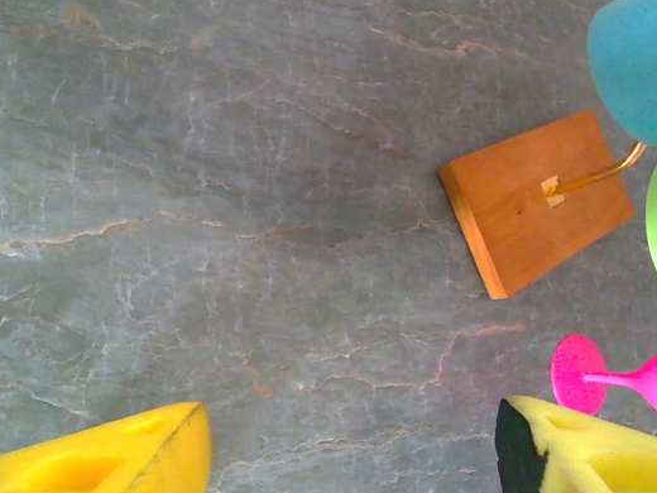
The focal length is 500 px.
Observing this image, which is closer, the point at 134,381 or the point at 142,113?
the point at 134,381

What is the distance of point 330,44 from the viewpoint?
38.9 cm

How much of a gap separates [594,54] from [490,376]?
26.0 centimetres

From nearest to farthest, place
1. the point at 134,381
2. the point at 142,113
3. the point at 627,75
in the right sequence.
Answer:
the point at 627,75 → the point at 134,381 → the point at 142,113

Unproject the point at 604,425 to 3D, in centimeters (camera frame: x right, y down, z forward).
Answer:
(4.3, 2.8, 7.5)

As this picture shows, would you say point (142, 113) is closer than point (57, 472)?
No

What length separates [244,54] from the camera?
1.161 ft

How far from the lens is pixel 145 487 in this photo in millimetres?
70

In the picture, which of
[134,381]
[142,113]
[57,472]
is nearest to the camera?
[57,472]

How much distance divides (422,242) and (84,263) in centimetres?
24.1

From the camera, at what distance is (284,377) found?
1.073 feet

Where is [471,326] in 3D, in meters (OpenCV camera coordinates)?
(0.118, 0.066, 0.403)

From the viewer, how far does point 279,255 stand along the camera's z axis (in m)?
0.340

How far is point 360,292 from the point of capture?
362 millimetres

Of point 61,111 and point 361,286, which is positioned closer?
point 61,111

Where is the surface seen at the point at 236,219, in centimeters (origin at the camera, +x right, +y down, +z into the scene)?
(-6.0, -1.8, 33.1)

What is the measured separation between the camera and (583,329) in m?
0.463

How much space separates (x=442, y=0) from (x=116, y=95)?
1.016 ft

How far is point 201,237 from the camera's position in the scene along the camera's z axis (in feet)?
1.047

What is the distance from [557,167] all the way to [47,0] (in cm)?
42.0

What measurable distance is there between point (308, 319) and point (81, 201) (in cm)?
15.8

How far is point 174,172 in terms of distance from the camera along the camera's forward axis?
1.044 feet

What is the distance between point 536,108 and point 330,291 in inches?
11.87
